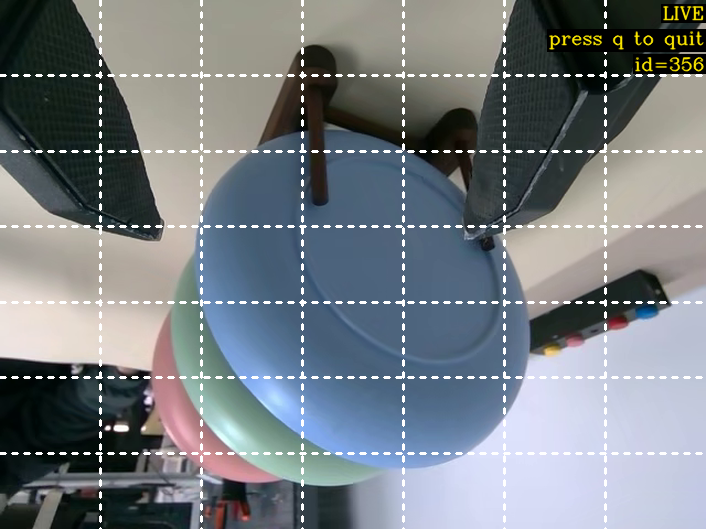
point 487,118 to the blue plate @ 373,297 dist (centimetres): 11.1
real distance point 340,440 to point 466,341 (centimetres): 7.2
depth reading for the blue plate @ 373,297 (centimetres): 18.5
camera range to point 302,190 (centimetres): 20.3
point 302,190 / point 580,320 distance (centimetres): 48.4
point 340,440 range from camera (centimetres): 16.9
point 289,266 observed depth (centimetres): 17.7
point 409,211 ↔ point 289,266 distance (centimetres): 8.4
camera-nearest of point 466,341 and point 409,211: point 466,341
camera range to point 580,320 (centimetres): 55.5
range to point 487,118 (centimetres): 8.5
